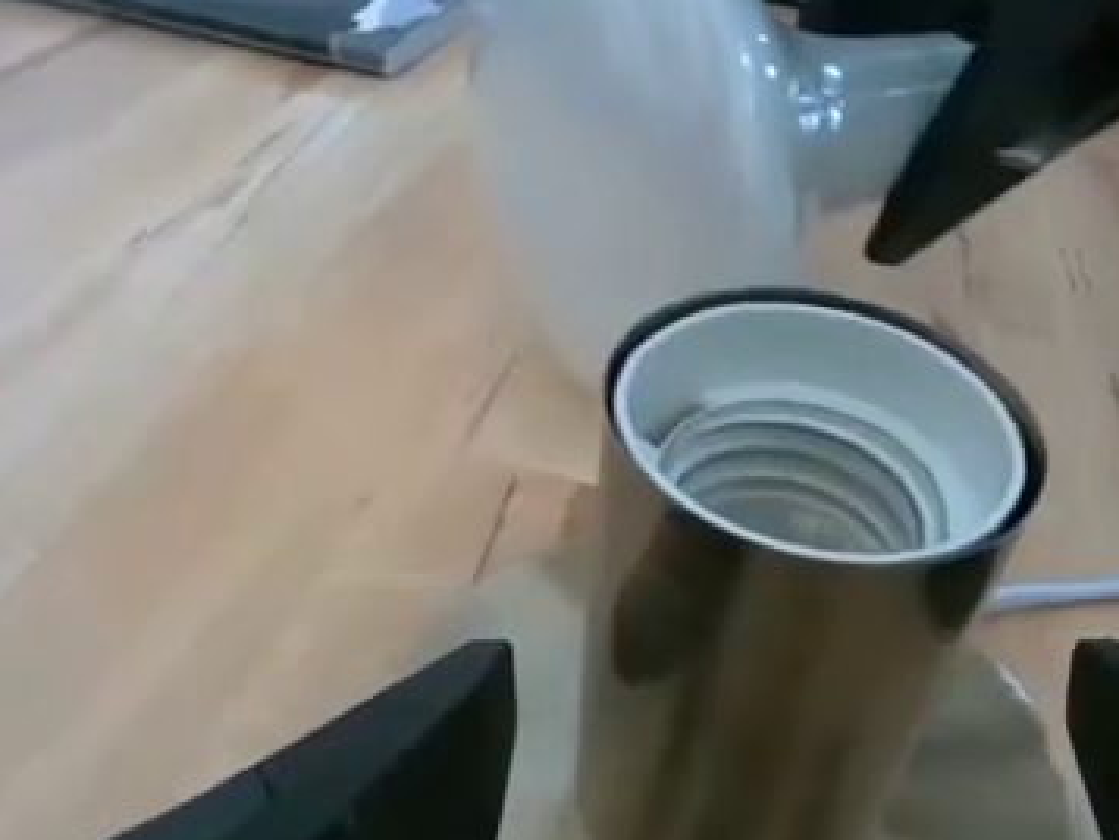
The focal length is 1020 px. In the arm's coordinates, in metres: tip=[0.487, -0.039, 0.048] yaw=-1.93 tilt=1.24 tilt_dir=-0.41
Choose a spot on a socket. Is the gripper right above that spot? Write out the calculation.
Socket: at (794, 669)
Spot straight below the gripper: (801, 696)
Gap right in the picture ≈ -0.002 m
Gap up in the picture ≈ -0.002 m
Picture right, in the arm's axes = (cos(yaw), sin(yaw)) = (cos(-1.93), sin(-1.93)) = (-0.352, -0.936)
Picture up, in the arm's axes = (-sin(yaw), cos(yaw)) = (0.936, -0.352)
Move = gap right * picture right + gap up * picture up = -0.002 * (-0.352, -0.936) + (-0.002) * (0.936, -0.352) = (-0.001, 0.003) m
New position = tip + move = (0.487, -0.039) + (-0.001, 0.003) = (0.486, -0.036) m
Distance to move = sqrt((-0.001)^2 + 0.003^2) = 0.003 m
Lined up (within 0.02 m)? 0.003 < 0.02, so yes
